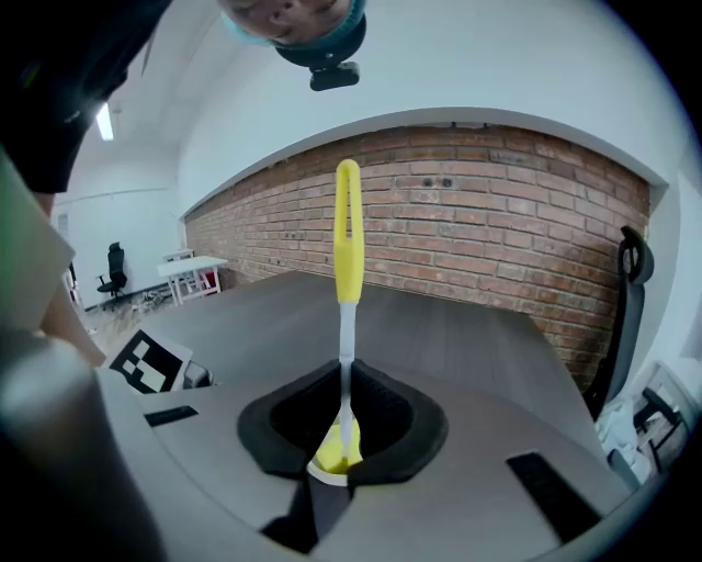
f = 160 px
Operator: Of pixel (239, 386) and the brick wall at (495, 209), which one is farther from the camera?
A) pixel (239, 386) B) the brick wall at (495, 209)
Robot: B
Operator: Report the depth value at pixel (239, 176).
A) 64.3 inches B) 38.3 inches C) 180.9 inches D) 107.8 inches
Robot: B
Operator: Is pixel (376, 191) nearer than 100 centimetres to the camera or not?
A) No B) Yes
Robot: B
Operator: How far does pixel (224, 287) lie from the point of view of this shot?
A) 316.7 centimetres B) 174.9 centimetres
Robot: B
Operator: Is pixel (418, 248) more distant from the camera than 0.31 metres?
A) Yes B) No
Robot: A
